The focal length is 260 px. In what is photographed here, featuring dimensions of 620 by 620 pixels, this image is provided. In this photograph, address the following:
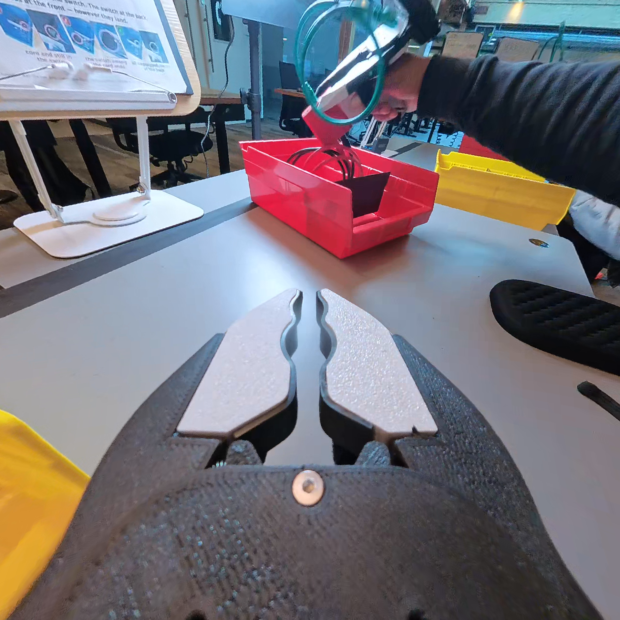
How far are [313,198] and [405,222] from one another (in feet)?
0.52

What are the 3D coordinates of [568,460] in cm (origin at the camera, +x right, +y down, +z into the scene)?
(20.1, 11.7, 20.2)

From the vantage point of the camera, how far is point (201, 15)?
396.0 cm

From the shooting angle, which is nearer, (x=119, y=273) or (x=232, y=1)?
(x=119, y=273)

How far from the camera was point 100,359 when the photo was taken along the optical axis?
0.23m

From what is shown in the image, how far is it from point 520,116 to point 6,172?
3592 mm

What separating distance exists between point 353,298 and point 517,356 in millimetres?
187

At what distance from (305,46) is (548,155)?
0.34 m

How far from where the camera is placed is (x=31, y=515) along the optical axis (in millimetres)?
147

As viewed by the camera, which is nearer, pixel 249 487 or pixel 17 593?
pixel 249 487

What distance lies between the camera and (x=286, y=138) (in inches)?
175.71

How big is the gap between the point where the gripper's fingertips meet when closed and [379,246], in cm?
33.3

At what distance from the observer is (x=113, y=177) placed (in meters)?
2.46

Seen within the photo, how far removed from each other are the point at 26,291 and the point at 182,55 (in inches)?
15.29

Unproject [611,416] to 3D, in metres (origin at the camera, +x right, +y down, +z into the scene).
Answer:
(0.273, 0.097, 0.235)

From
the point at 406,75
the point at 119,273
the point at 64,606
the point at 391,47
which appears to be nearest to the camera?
the point at 64,606

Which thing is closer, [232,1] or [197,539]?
[197,539]

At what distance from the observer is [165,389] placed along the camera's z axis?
0.07 m

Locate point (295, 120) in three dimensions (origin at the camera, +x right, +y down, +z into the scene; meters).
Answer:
(-0.174, -2.336, 3.214)

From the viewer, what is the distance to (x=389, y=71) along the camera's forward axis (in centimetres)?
37.7

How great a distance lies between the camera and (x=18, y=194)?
1.99 metres

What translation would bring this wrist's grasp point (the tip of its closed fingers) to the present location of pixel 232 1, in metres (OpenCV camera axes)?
(-0.158, -0.616, 0.384)

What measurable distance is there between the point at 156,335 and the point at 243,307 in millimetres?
90

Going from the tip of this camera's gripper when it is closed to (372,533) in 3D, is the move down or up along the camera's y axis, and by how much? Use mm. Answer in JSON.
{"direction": "down", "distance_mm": 47}

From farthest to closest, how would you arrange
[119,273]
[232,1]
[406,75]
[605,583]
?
1. [232,1]
2. [406,75]
3. [119,273]
4. [605,583]

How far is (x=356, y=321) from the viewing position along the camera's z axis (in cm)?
10.2

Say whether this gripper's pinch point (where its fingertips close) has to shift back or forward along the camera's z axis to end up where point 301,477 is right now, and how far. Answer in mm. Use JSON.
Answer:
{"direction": "back", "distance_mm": 93}
